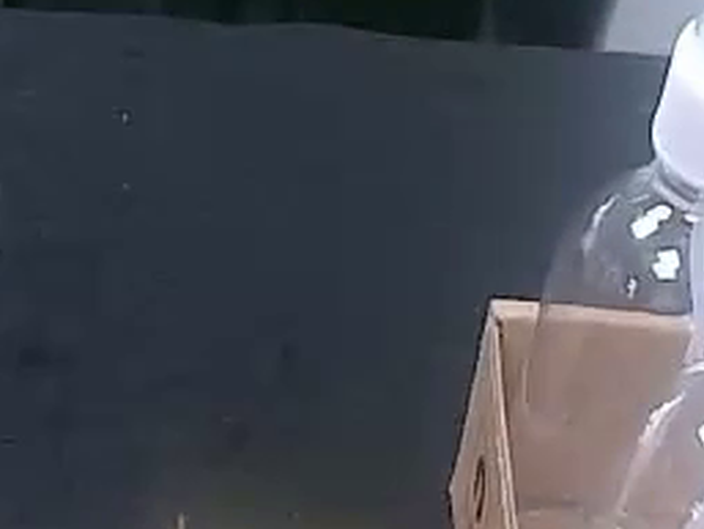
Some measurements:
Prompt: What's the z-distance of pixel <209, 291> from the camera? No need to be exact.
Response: 36 cm

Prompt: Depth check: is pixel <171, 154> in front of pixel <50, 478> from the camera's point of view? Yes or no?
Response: no

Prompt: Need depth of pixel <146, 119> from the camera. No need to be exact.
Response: 44 cm

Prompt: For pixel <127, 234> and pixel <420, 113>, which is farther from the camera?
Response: pixel <420, 113>

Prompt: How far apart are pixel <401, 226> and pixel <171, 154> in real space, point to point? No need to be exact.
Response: 9 cm

